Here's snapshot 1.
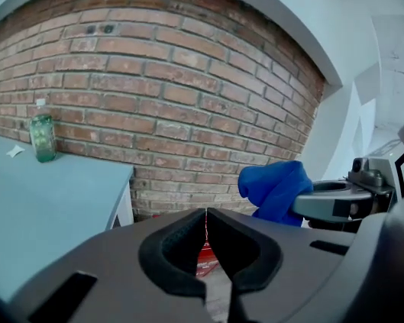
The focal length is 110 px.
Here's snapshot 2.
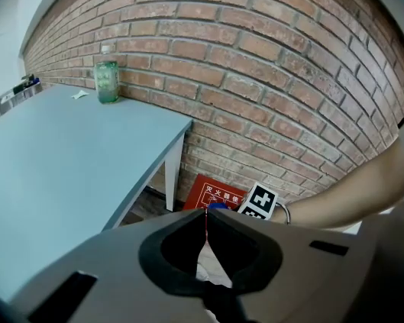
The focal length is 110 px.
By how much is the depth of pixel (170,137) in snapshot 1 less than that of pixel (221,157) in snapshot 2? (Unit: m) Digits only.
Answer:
0.087
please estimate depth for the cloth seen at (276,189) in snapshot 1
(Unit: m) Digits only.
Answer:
0.126
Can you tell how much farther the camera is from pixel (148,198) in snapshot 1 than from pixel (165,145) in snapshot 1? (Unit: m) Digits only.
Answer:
0.087
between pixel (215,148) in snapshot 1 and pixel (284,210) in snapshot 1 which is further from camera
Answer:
pixel (215,148) in snapshot 1
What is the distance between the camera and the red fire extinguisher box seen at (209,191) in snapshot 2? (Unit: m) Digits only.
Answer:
0.461
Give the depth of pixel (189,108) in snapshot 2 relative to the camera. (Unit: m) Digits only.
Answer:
0.370
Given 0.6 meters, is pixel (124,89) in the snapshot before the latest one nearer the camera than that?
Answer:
yes
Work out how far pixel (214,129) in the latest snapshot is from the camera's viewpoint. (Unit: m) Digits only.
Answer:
0.398
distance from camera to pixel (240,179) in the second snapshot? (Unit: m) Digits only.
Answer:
0.531
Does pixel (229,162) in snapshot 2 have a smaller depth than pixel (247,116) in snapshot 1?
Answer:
no
